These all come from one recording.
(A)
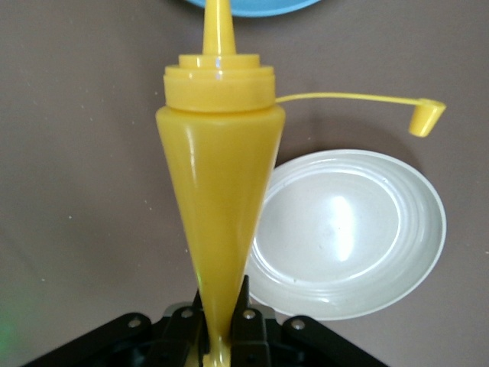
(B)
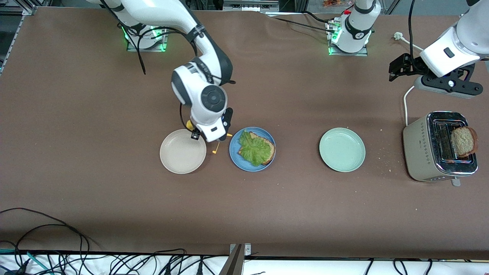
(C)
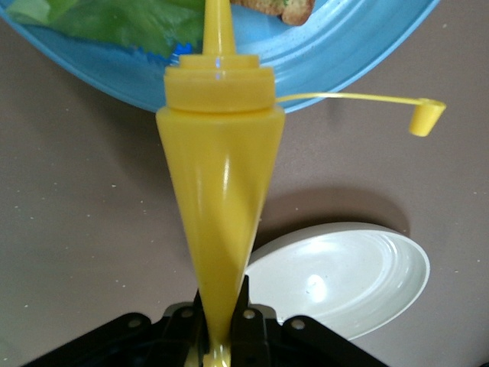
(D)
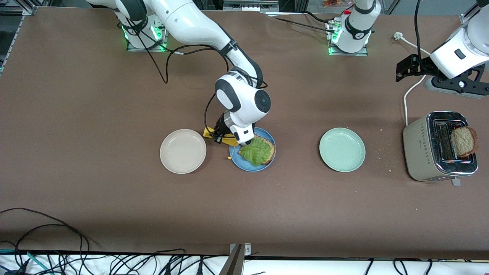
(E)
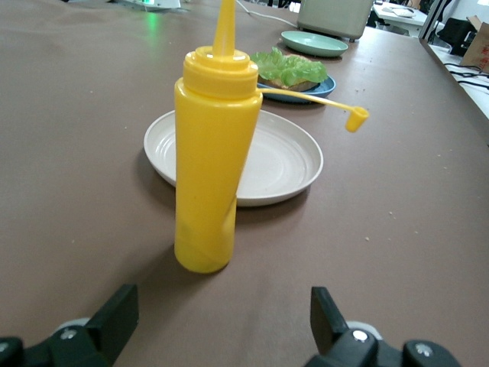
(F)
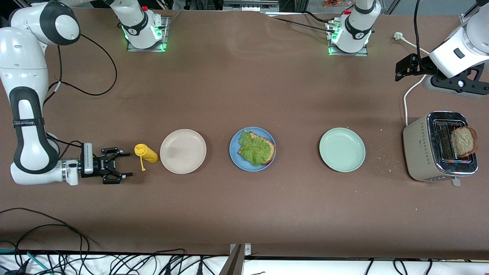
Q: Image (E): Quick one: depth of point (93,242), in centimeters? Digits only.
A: 23.0
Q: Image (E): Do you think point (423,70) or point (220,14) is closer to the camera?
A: point (220,14)
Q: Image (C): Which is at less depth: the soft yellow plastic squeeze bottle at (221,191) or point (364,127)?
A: soft yellow plastic squeeze bottle at (221,191)
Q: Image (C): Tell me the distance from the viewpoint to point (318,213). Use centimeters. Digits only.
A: 23.5
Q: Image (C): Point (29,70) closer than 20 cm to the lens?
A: Yes.
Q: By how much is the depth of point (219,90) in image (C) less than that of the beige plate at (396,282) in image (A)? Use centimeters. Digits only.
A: 21.3
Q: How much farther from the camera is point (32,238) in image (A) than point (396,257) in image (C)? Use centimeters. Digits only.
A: 5.1
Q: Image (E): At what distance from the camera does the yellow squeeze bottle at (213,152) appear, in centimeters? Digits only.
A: 15.1
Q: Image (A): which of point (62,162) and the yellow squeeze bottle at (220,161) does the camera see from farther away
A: point (62,162)
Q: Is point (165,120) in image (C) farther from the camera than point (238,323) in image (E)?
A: No.
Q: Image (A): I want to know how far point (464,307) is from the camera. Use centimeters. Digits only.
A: 33.3
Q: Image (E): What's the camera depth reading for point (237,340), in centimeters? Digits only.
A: 18.6
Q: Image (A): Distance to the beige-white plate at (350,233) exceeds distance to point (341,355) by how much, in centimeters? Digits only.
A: 19.5
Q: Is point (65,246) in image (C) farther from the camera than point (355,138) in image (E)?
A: No.
